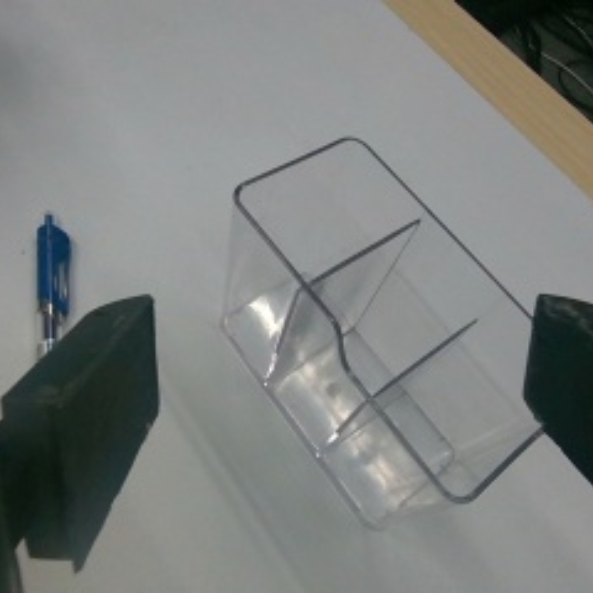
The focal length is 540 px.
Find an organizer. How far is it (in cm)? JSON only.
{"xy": [376, 327], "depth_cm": 27.6}
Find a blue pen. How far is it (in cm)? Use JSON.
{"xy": [53, 240], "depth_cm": 27.4}
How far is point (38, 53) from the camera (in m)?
0.351
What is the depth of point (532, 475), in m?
0.262
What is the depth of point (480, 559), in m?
0.239
